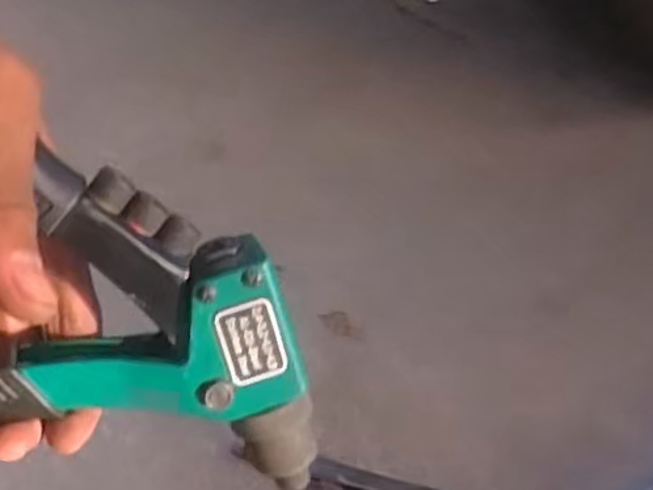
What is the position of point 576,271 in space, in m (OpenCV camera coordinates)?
(0.197, 0.021, 0.748)

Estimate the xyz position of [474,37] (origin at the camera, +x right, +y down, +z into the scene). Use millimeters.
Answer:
(174, -254, 1088)

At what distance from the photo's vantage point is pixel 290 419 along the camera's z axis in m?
0.27

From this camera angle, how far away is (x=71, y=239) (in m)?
0.23

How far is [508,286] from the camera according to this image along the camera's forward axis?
2.384ft

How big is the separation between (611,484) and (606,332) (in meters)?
0.16

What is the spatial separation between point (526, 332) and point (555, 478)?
0.15m

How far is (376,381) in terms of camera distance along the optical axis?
0.65 m

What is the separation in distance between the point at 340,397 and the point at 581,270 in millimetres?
244

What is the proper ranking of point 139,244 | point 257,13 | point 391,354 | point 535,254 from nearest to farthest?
point 139,244
point 391,354
point 535,254
point 257,13

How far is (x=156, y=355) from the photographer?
0.25 metres

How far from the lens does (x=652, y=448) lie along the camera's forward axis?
593mm

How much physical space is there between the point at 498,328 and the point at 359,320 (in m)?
0.10

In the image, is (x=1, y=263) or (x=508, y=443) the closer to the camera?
(x=1, y=263)

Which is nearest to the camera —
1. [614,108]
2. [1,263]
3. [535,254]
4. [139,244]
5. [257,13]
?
[1,263]

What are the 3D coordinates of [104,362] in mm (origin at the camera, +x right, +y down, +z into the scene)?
(-66, 35, 250)

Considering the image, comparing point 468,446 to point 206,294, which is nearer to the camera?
point 206,294

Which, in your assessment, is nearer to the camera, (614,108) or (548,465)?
(548,465)

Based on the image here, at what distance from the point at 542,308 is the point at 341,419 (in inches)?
7.84

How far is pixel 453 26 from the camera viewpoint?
1.13m

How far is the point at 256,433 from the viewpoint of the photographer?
0.27m

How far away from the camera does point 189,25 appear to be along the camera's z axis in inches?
43.28

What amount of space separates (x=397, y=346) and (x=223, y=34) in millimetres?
580
